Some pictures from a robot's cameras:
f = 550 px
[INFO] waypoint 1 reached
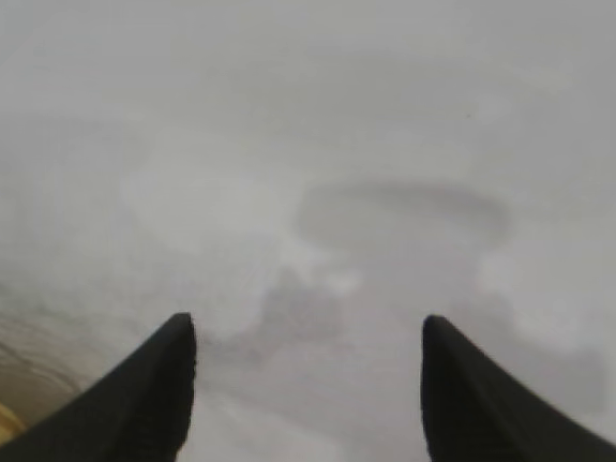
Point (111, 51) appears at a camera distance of 278mm.
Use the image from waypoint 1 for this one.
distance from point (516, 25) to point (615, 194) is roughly 84mm
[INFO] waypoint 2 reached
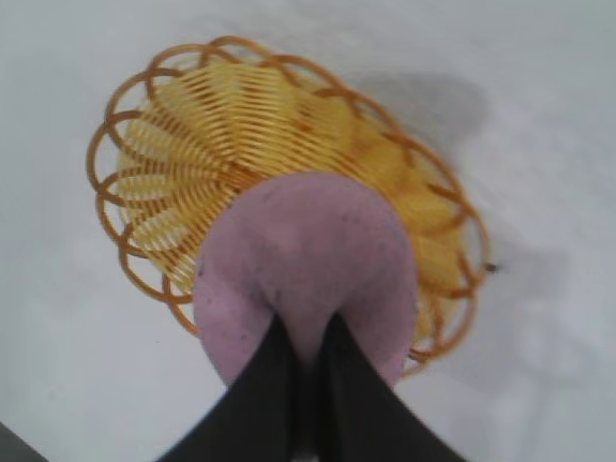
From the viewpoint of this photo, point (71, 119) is 299mm away.
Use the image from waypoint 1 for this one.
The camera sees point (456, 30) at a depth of 246mm.
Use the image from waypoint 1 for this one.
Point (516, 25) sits 241mm from the camera.
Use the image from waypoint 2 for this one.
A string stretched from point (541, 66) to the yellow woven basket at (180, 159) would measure 178mm.
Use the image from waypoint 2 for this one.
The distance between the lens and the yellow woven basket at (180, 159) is 275mm.
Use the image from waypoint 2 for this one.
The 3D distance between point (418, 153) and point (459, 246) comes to 48mm.
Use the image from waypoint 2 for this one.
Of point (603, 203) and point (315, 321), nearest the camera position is point (315, 321).
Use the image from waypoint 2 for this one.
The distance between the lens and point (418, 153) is 262mm.
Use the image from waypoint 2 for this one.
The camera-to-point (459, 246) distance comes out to 264mm.
